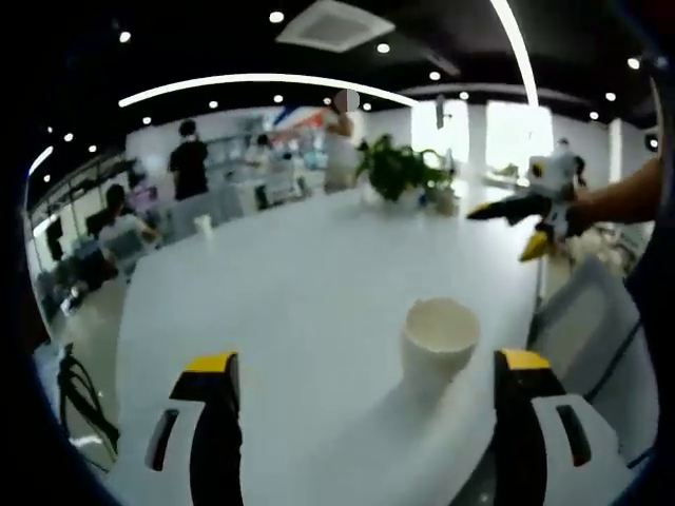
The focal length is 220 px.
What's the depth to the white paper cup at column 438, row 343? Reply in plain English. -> About 0.182m from the camera.
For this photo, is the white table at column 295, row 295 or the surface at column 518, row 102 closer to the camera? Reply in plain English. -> The white table at column 295, row 295 is nearer.
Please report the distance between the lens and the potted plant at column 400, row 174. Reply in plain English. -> Depth: 0.802m.
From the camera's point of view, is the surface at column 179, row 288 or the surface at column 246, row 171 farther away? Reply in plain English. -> The surface at column 246, row 171 is the farther one.
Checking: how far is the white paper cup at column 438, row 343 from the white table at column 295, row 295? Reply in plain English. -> Somewhere around 0.320m.
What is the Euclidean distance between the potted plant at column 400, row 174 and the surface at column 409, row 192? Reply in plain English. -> 0.107m or so.
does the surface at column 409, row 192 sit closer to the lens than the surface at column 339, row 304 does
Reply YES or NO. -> NO.
